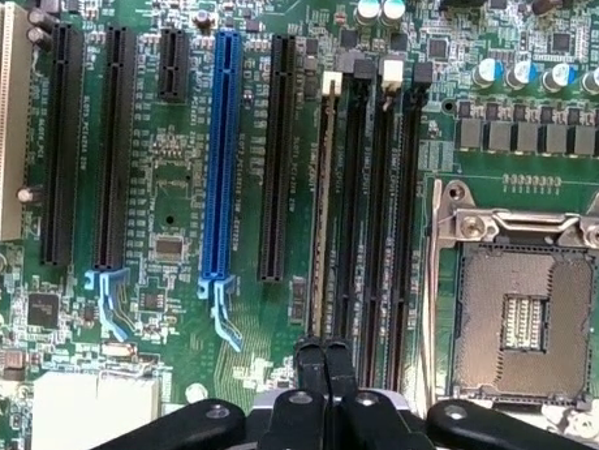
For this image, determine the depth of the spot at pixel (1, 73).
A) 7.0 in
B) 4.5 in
A
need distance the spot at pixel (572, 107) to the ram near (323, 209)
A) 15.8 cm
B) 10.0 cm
B
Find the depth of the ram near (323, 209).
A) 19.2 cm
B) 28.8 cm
A
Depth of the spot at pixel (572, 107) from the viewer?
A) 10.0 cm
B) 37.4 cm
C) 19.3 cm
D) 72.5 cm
C
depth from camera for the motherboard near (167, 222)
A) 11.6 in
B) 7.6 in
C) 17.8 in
B
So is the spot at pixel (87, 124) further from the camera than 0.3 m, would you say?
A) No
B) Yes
A
